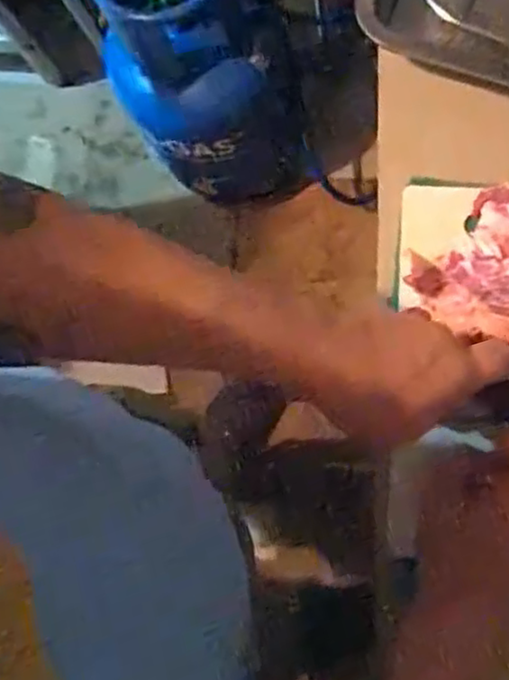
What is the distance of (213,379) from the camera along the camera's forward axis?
0.375m

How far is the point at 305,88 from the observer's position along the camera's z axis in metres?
1.198

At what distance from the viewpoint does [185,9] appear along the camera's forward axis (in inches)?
46.11

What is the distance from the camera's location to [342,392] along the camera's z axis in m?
0.380

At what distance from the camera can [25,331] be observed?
33.0 centimetres

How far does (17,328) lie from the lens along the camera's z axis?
328 mm

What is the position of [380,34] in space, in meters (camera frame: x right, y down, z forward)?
(0.107, -0.248, 0.533)

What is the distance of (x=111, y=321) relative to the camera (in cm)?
34.8

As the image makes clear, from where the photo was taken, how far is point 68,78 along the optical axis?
65.59 inches

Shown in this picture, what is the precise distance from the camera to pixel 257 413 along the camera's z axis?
383 mm
